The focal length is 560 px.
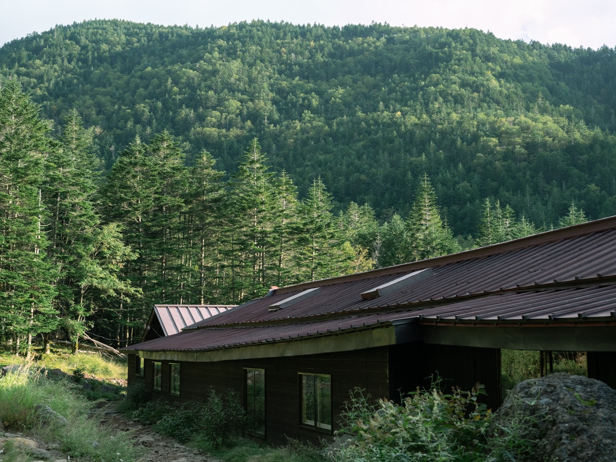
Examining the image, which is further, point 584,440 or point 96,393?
point 96,393

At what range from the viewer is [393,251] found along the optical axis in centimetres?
5929

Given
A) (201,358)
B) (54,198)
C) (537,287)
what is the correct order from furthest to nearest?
(54,198) → (201,358) → (537,287)

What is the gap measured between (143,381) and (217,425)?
10228mm

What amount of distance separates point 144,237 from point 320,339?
1317 inches

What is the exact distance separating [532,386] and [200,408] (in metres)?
11.9

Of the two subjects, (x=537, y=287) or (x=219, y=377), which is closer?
(x=537, y=287)

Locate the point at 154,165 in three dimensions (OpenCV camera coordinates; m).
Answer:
(-11.65, -4.97, 42.88)

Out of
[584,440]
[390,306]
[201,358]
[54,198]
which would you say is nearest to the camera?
[584,440]

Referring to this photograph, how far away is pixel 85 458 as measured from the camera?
26.5ft

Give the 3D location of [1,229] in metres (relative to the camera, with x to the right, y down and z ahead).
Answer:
(-16.19, -0.09, 30.10)

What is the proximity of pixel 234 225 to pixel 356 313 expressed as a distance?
1251 inches

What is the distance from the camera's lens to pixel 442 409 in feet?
16.2

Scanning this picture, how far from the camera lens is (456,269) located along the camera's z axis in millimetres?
12163

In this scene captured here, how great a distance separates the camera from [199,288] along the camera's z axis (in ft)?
135

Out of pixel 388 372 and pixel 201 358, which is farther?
pixel 201 358

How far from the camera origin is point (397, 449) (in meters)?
4.32

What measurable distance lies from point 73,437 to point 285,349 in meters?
3.52

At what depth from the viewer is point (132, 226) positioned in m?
41.1

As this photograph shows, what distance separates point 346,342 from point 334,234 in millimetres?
35359

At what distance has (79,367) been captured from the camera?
28649 millimetres

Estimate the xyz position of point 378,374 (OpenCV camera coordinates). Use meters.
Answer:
(1.07, 2.17, 8.47)

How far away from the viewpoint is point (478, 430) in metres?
4.70
